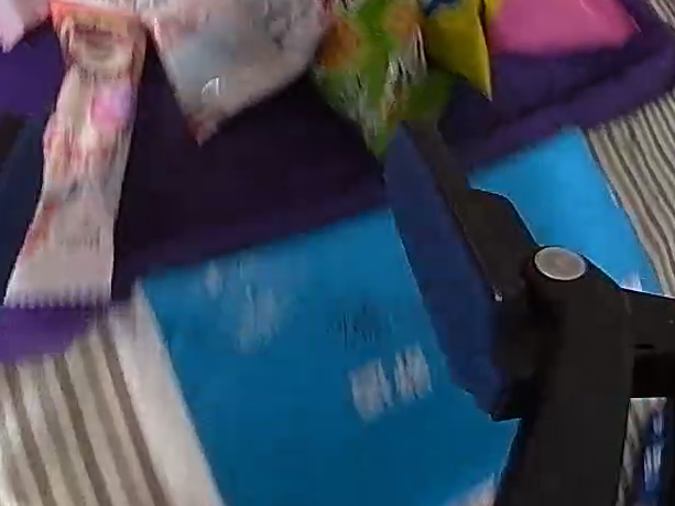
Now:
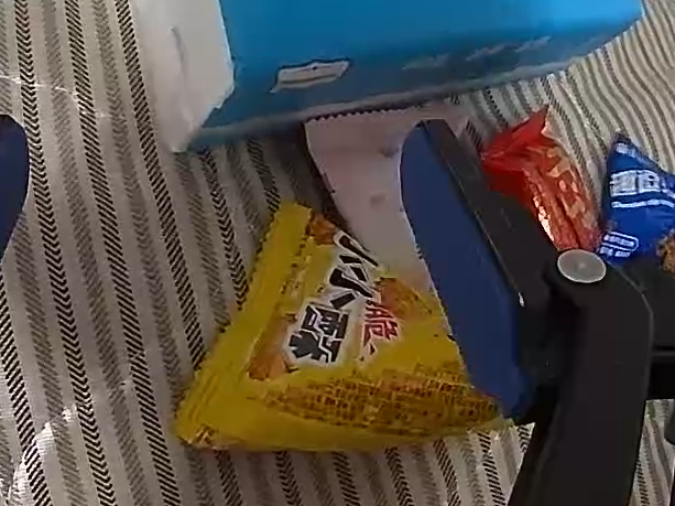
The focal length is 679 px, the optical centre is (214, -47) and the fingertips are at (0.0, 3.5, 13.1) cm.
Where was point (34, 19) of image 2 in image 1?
[50, 463]
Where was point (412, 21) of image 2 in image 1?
[437, 493]
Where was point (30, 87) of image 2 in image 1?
out of view
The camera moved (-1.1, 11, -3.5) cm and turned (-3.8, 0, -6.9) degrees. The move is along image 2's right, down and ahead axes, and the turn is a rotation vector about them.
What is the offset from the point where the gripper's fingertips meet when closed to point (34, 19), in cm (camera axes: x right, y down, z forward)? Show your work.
In image 1: (50, 463)
Lens distortion: too large to triangulate
Depth ≈ 19.7 cm
Right of the camera ≈ -5.4 cm
Down from the camera ≈ 2.0 cm
Offset = (right, down, depth) − fingertips = (-5.4, 2.0, 19.7) − (0.0, 3.5, 13.1) = (-5.4, -1.5, 6.6) cm
Would closing now pinch that exact spot? no
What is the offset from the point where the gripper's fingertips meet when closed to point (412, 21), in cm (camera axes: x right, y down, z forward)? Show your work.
In image 1: (437, 493)
Lens distortion: too large to triangulate
Depth ≈ 16.2 cm
Right of the camera ≈ 4.9 cm
Down from the camera ≈ 1.7 cm
Offset = (right, down, depth) − fingertips = (4.9, 1.7, 16.2) − (0.0, 3.5, 13.1) = (4.9, -1.8, 3.1) cm
Would closing now pinch that exact spot? no
